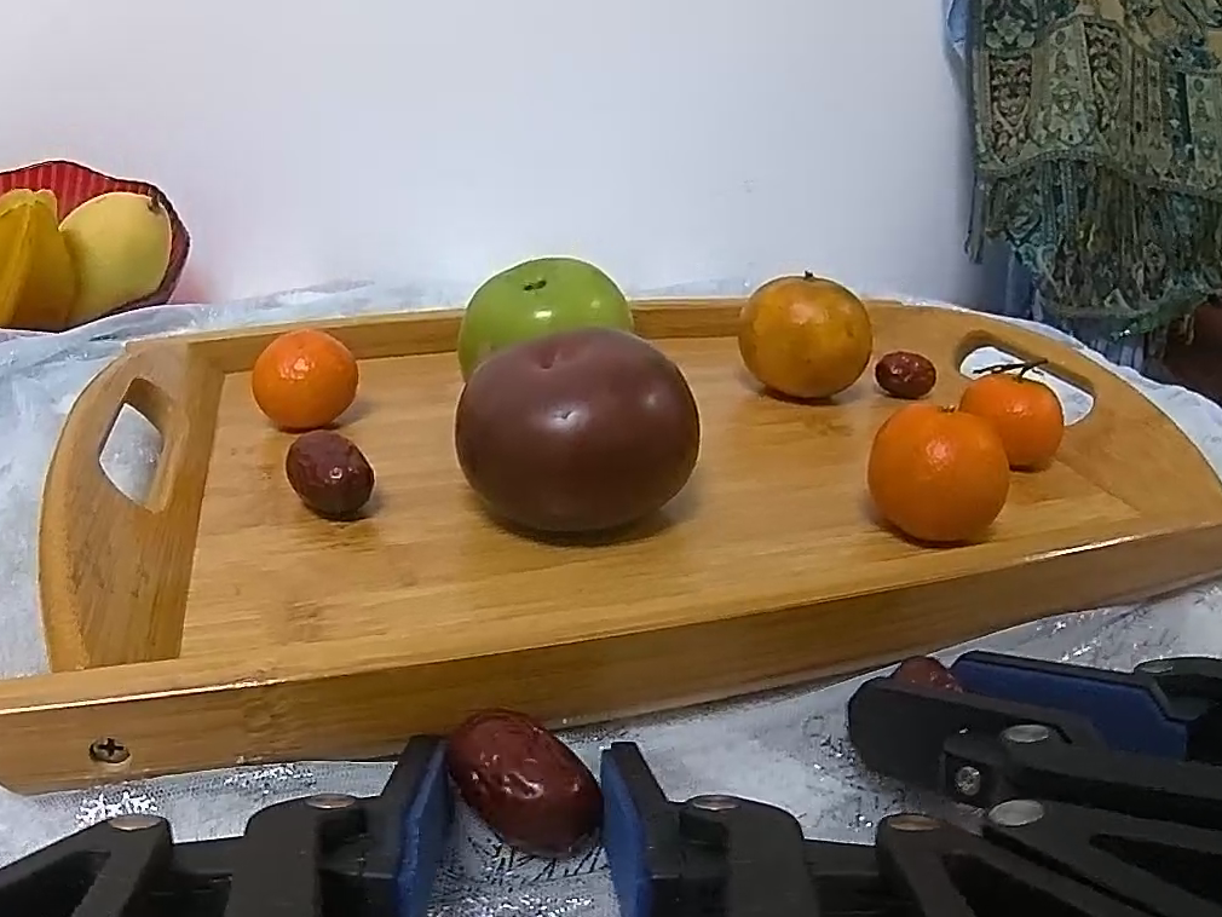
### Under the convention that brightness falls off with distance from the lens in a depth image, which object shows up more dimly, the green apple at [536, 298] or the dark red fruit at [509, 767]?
the green apple

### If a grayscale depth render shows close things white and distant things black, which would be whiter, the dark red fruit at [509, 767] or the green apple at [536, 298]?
the dark red fruit

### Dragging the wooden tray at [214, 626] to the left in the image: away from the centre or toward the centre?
away from the centre

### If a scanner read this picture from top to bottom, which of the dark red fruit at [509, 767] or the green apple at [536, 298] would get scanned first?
the green apple

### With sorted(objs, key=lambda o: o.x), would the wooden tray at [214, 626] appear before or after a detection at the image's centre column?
before

